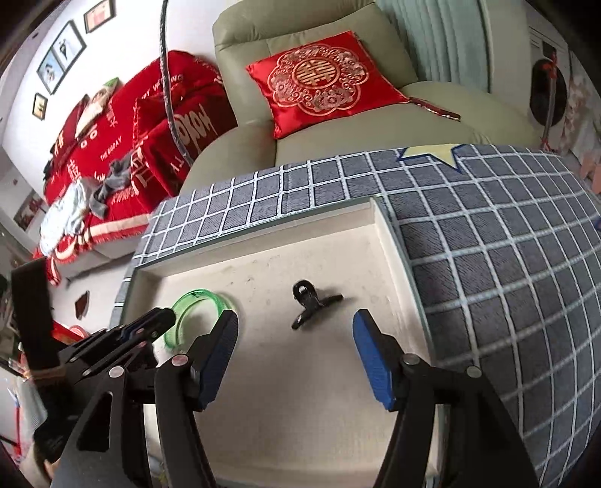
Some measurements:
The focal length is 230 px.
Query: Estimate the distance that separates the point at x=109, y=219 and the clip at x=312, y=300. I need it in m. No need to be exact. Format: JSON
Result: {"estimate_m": 1.18}
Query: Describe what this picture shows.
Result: Black gripper fingers with blue pads reach over a pale tray holding a black claw clip and a green ring, on a cloth-covered table in a living room with a green armchair and a sofa draped in red fabric.
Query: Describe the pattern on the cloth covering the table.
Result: White grid lines on dark grey
